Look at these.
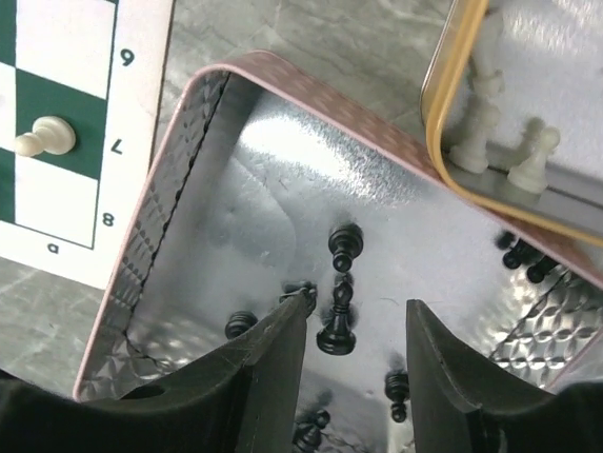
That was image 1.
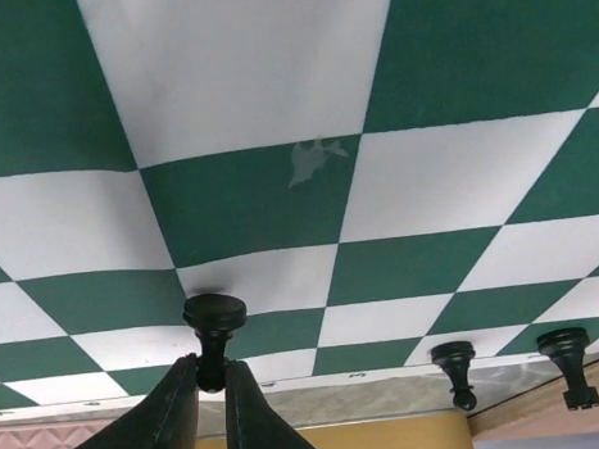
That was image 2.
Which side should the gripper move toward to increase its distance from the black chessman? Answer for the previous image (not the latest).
left
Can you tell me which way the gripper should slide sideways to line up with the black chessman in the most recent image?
right
